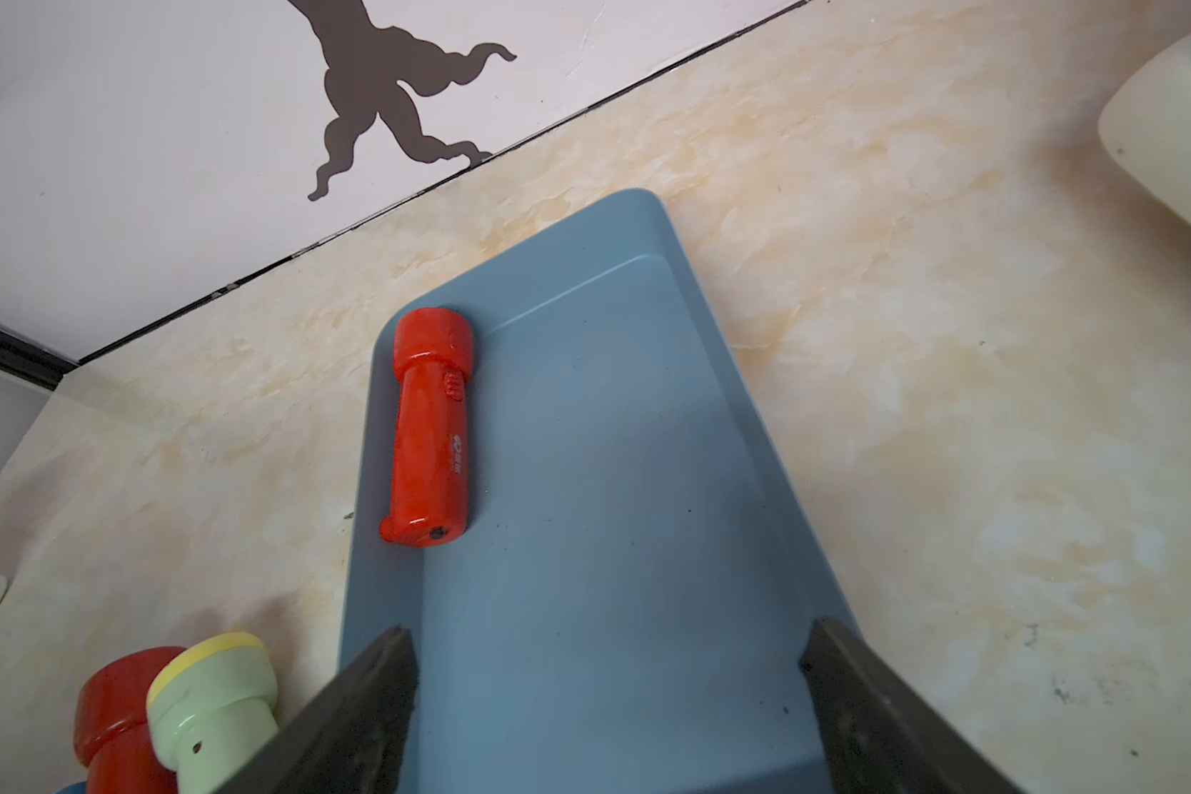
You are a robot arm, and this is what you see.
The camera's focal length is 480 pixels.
Give me the width of the red flashlight at 425,520, please. Use centimetres. Return JSON.
=> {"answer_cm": 3.6}
How far is the red flashlight at 425,520 from the slate-blue tray at 625,595? Use centimetres. Return JSON.
=> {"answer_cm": 10.0}
What is the maximum extent of the red flashlight at 425,520? Use centimetres. Return JSON.
=> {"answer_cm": 12.4}
